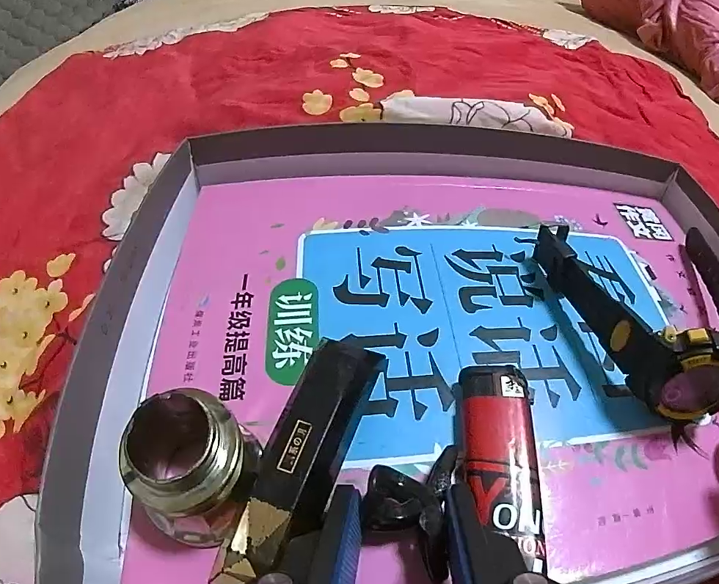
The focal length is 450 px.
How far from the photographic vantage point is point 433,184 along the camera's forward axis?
0.237 metres

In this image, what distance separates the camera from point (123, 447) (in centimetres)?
10.2

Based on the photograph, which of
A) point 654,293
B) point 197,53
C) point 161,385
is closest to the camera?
point 161,385

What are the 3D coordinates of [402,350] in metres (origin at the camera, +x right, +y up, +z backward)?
(0.016, -0.021, -0.162)

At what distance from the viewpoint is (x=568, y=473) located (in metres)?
0.127

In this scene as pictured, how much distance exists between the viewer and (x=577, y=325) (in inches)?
6.72

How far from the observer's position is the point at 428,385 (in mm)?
151

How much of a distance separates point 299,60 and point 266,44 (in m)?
0.080

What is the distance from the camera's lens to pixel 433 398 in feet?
0.484

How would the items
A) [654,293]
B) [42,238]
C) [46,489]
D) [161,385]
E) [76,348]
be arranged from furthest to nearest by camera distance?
[42,238] → [654,293] → [161,385] → [76,348] → [46,489]

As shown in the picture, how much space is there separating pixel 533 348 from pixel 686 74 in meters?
0.806

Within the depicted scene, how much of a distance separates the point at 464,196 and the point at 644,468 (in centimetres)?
15.8

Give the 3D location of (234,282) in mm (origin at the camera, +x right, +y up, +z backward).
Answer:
(-53, 5, -187)

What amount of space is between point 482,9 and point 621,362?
2.426ft

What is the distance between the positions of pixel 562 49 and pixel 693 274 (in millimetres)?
414

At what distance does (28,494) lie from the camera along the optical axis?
0.399 ft

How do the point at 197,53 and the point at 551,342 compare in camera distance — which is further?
the point at 197,53

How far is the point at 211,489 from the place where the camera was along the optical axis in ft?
0.328

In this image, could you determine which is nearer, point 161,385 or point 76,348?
point 76,348

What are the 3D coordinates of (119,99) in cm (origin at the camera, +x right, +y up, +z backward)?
(-21.8, 18.4, -34.2)

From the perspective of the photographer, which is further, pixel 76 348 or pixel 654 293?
pixel 654 293

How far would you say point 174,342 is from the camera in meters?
0.165

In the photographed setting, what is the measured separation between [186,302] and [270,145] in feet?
0.331
